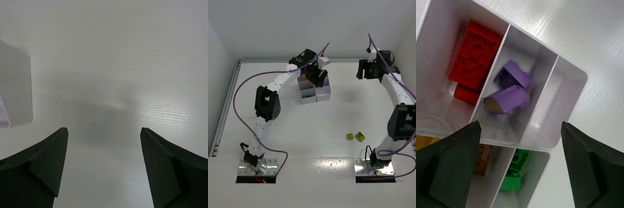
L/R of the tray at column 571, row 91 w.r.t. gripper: right
